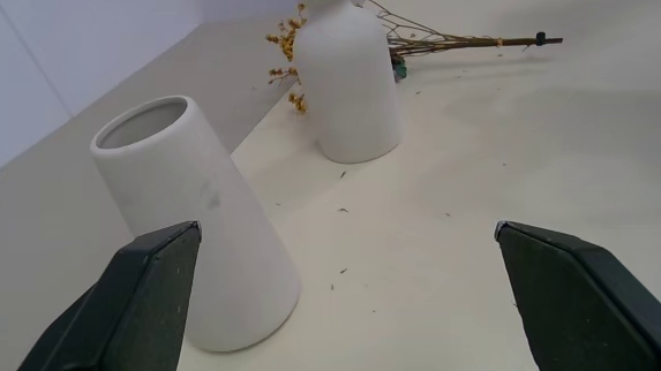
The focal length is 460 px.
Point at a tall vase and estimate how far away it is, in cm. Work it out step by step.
Position in the image: (340, 46)
Edge pixels: (300, 78), (389, 60)
Size in pixels = √((389 - 300)² + (78 - 60)²) = 91 px
Physical size ≈ 7.3 cm
Distance = focal length · physical size / size in pixels = 460 · 7.3 / 91 = 36.9 cm
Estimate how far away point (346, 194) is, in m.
0.364
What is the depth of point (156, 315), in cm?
7.6
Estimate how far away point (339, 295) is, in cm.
28.4
